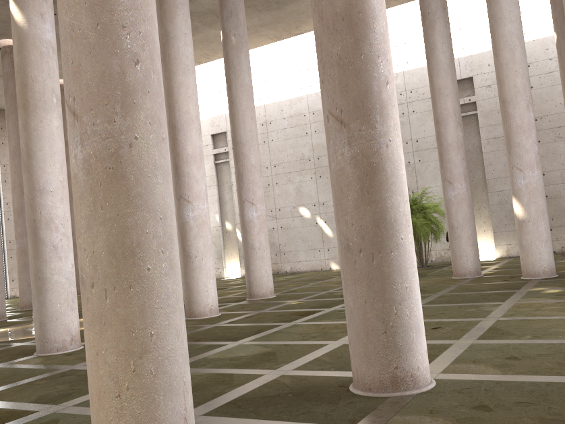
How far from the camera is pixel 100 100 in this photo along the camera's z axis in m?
4.51

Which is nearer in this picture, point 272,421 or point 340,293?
point 272,421

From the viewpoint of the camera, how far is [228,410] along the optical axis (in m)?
5.98

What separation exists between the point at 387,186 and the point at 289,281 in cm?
1761

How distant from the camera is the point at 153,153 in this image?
4.65m

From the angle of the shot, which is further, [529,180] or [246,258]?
[246,258]

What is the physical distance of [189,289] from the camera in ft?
46.3

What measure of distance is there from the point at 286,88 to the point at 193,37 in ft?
17.6

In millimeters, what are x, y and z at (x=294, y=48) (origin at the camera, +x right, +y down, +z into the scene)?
(562, -7795, 28365)

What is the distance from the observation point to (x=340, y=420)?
17.4ft

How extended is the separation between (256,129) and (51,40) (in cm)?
742

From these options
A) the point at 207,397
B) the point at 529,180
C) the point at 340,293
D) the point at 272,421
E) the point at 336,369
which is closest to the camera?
the point at 272,421

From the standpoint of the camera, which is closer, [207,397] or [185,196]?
[207,397]

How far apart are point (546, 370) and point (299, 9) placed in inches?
773

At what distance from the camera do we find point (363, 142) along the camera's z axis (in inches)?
238

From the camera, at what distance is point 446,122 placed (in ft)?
57.1

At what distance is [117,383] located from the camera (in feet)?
14.5

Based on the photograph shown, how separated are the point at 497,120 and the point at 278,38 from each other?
9.94 metres

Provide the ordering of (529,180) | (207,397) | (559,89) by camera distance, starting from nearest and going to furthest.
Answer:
1. (207,397)
2. (529,180)
3. (559,89)

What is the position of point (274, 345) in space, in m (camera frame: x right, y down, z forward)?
(-0.13, 2.09, 9.43)

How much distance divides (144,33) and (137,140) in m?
0.88

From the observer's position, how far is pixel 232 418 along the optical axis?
569 cm

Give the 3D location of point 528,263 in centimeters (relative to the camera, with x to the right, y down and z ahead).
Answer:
(622, 130, 1528)
